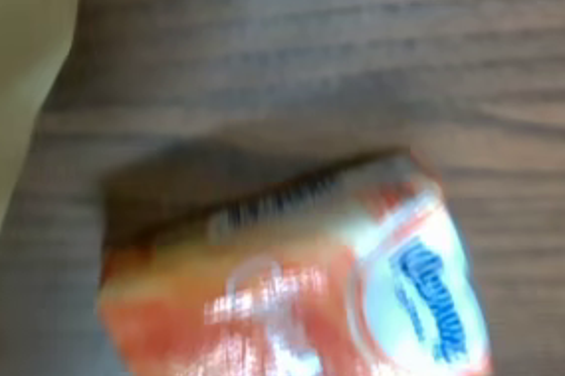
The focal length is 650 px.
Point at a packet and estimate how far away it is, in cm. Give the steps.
Location: (290, 309)
Edge pixels: (131, 372), (464, 254)
Size in the image = √((464 − 131)² + (372 − 254)²) = 353 px
Real size ≈ 7.1 cm
Depth = focal length × real size / size in the image = 650 × 7.1 / 353 = 13.1 cm
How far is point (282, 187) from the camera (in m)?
0.146
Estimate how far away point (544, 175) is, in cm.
15.6
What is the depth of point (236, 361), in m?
0.130
